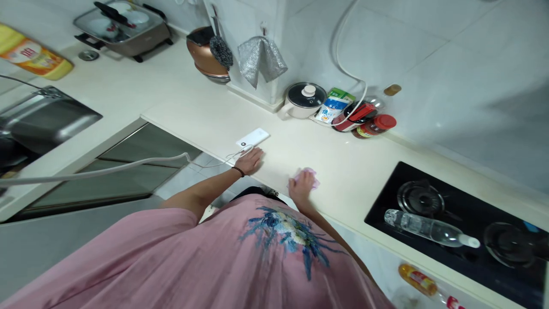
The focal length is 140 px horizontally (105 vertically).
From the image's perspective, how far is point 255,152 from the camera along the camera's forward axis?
569mm

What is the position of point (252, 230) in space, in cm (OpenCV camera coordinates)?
(-3.0, 14.0, 18.7)

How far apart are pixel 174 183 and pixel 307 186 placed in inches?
57.00

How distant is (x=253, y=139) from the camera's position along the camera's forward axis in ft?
1.977

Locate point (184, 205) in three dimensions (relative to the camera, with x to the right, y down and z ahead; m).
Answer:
(-0.177, 0.136, 0.269)

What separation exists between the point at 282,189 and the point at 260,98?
0.554 metres

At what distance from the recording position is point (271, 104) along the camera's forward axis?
625mm

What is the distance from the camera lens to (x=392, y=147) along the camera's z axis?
27.09 inches

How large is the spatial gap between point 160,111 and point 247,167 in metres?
0.547

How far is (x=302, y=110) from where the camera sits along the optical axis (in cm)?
64.5

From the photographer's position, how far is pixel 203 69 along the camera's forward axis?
613mm

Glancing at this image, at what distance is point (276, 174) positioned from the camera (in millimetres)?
650

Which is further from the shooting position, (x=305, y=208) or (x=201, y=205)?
(x=305, y=208)

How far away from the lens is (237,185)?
4.460ft

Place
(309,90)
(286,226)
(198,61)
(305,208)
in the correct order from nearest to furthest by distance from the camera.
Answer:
(286,226)
(305,208)
(309,90)
(198,61)

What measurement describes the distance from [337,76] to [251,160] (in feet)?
1.793

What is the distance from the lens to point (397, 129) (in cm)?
62.7

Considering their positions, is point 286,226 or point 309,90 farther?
point 309,90

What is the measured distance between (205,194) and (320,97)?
0.637 m

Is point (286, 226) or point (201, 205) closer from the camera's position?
point (286, 226)

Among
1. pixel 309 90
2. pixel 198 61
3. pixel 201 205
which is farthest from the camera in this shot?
pixel 198 61

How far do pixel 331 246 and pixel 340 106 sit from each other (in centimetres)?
66.3

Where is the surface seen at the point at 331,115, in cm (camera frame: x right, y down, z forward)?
(27.2, -24.3, 65.3)
